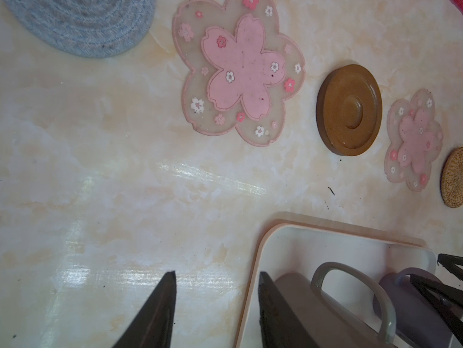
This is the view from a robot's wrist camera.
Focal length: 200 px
> Compared with the flat-lying brown disc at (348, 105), is the blue-grey woven round closer to the camera or farther from it?
(A) closer (B) farther
A
> When the blue-grey woven round is moved to the flat-lying brown disc, does it go right or left in the photo?
(A) right (B) left
A
> If the gripper has to reach the blue-grey woven round, which way should it move vertically in the image, up or down?
(A) down (B) up
B
> To be placed on the flat-lying brown disc, does the blue-grey woven round have to go down or up in the frame?
(A) down (B) up
A
